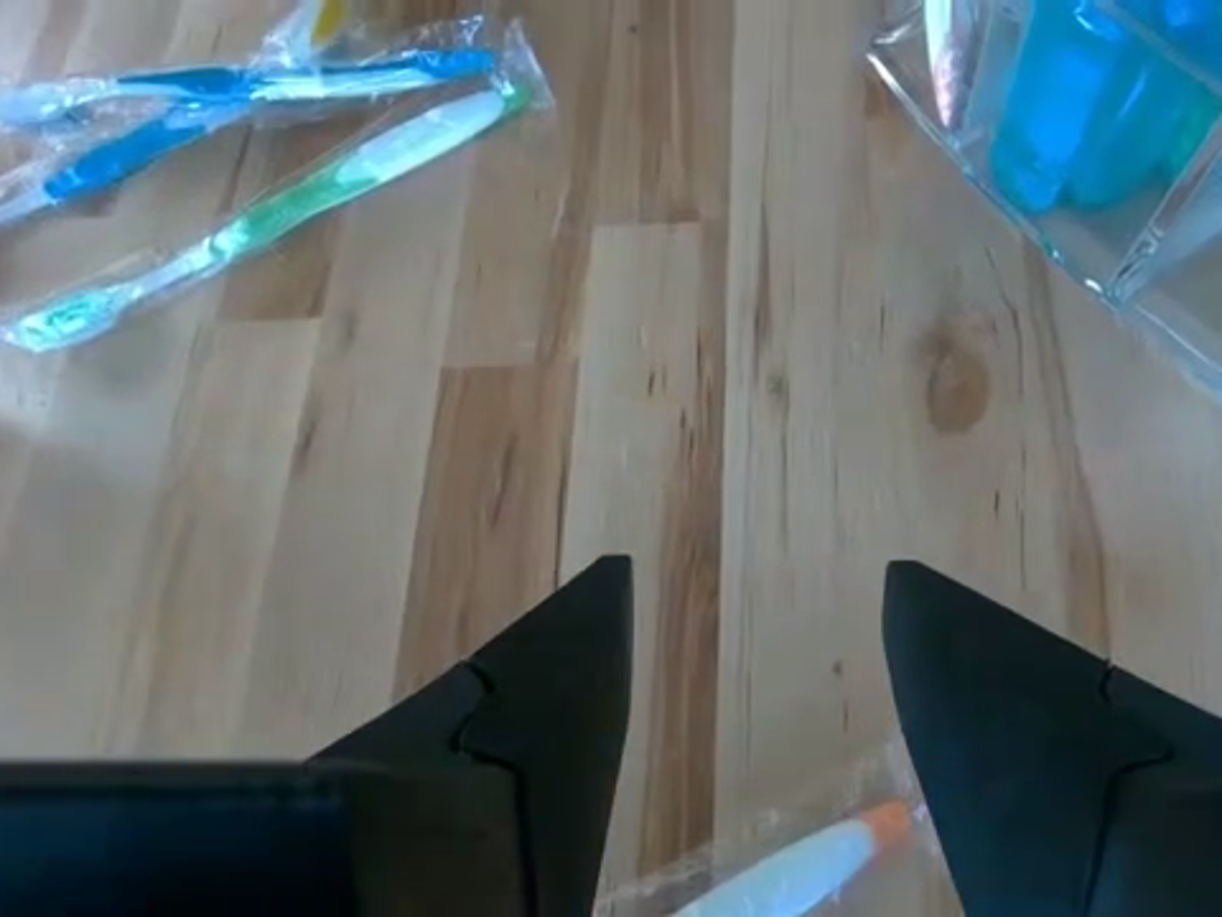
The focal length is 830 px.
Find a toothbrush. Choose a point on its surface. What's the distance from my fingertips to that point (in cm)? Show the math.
Where the fingertips would meet: pixel (759, 608), depth ≈ 11.0 cm
Toothbrush: pixel (357, 169), depth ≈ 28.0 cm
Forward = object depth - fingertip depth = 28.0 - 11.0 = 17.0 cm
Right of the fingertips ≈ -12.1 cm
Down from the fingertips ≈ -12.0 cm
Straight-line distance = √(forward² + right² + down²) = √(17.0² + (-12.1)² + (-12.0)²) = 24.1 cm
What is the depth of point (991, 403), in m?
0.231
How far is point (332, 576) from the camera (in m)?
0.238
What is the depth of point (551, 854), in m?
0.068
